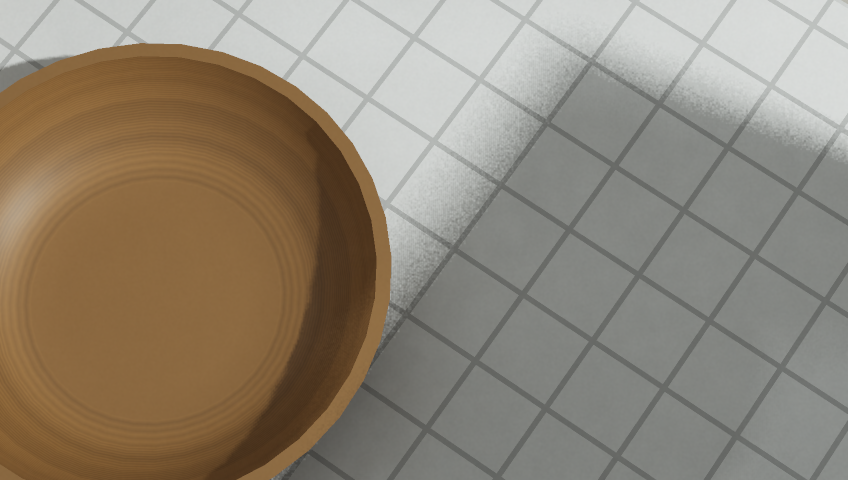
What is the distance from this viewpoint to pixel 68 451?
38.2cm

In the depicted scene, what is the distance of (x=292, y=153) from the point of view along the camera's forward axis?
398mm

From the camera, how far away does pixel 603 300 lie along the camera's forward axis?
401mm

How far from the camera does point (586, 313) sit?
15.74 inches

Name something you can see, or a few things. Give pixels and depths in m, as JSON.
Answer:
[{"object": "bowl", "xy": [179, 269], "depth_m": 0.399}]

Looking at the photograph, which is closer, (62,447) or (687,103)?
(62,447)

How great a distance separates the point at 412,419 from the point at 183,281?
0.185 feet

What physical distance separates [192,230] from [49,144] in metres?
0.035

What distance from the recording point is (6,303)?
396 millimetres

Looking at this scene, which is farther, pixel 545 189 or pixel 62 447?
pixel 545 189

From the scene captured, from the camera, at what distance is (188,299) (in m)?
0.397

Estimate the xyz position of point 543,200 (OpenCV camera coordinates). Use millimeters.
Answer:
(26, -9, 408)

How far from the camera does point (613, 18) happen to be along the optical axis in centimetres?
42.1

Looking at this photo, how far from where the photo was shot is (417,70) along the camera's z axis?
0.418m

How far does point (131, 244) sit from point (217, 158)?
0.026 metres

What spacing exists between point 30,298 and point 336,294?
65mm

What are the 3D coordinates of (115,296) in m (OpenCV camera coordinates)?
(-0.065, 0.012, 0.397)
